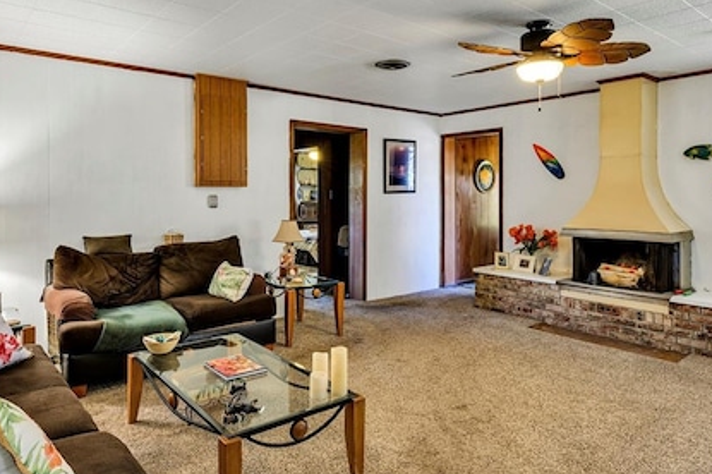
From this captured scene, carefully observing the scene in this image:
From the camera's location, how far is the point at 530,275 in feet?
18.5

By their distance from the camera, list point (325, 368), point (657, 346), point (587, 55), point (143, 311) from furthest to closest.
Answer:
point (657, 346)
point (143, 311)
point (587, 55)
point (325, 368)

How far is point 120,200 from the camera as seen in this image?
14.5 ft

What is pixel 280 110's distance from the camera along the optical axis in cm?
538

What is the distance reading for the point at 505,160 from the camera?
6315mm

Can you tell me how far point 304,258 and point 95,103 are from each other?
13.7ft

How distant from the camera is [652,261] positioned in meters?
4.83

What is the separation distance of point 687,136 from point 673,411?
2809mm

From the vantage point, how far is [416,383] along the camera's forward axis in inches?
144

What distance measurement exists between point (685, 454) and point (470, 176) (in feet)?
16.8

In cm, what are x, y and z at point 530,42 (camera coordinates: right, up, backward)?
(114, 128, -324)

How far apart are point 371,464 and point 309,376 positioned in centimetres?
52

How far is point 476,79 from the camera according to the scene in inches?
192

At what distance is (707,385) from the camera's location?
3.71 meters

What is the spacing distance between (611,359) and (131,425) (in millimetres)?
3573

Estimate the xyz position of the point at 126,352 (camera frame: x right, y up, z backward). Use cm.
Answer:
(-157, -78, -346)

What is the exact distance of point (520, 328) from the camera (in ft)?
16.8

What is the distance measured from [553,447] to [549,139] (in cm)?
395

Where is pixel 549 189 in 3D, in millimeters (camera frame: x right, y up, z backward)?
(2232, 564, -5896)

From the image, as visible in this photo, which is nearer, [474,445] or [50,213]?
[474,445]

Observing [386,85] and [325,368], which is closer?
[325,368]

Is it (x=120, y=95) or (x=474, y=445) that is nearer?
(x=474, y=445)

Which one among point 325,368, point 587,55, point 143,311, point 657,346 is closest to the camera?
point 325,368
